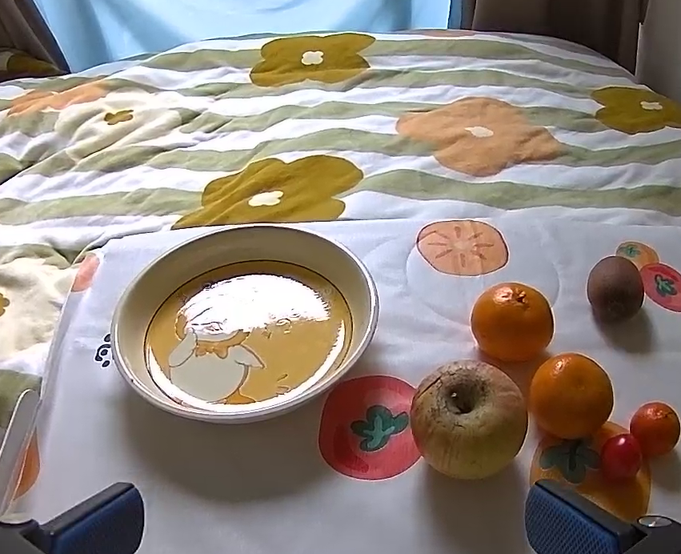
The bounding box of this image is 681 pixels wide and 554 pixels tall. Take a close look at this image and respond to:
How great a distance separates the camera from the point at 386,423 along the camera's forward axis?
0.398 meters

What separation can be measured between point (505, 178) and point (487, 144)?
0.318 feet

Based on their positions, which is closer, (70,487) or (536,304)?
(70,487)

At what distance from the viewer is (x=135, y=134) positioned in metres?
1.097

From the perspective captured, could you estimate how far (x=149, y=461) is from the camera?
380mm

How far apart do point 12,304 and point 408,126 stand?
73.0 cm

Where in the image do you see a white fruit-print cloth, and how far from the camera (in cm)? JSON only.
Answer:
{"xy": [264, 518], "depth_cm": 35.0}

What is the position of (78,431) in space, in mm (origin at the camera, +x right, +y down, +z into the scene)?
(-193, 109, 399)

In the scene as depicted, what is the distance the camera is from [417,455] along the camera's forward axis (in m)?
0.378

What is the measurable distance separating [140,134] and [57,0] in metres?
0.832

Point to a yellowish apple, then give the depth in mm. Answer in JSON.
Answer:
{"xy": [468, 419], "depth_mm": 334}

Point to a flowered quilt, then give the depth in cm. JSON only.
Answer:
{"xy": [312, 150], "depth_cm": 100.7}

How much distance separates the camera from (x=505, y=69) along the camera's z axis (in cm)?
123.3

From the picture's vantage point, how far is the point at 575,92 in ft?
3.890

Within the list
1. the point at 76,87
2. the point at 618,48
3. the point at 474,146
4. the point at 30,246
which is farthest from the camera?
the point at 618,48

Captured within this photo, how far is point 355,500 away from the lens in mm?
357

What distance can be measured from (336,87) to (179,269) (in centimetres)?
80.7

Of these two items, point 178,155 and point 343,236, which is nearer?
point 343,236

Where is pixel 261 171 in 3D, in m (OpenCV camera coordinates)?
(-0.128, -0.173, 0.964)

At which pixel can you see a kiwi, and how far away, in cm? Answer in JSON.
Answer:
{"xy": [616, 290], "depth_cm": 44.7}

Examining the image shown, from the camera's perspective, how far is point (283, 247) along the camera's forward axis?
0.509 m

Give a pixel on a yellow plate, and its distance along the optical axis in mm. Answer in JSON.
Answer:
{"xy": [244, 334], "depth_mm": 456}
